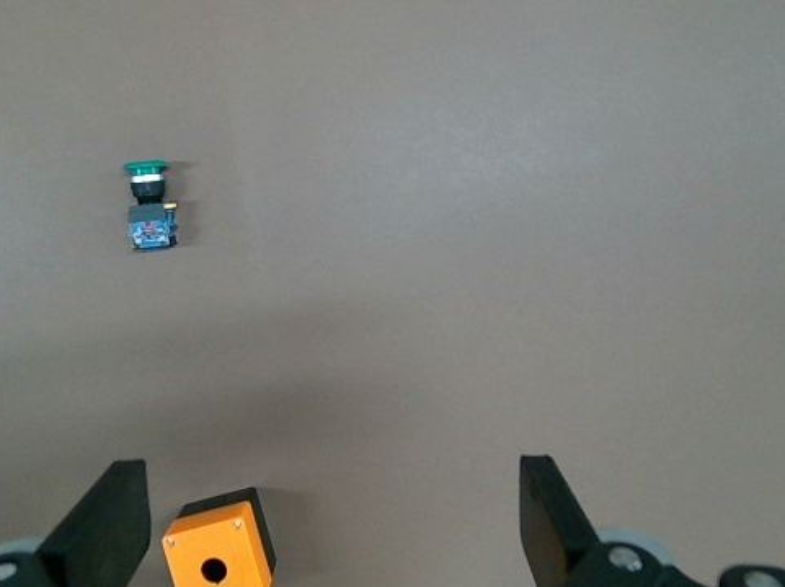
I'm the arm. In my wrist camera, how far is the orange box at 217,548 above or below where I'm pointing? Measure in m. 0.248 m down
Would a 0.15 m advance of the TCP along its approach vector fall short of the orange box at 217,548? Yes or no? Yes
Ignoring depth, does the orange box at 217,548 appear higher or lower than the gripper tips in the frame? Lower
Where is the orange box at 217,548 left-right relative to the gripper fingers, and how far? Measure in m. 0.121 m left
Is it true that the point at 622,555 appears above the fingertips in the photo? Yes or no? No
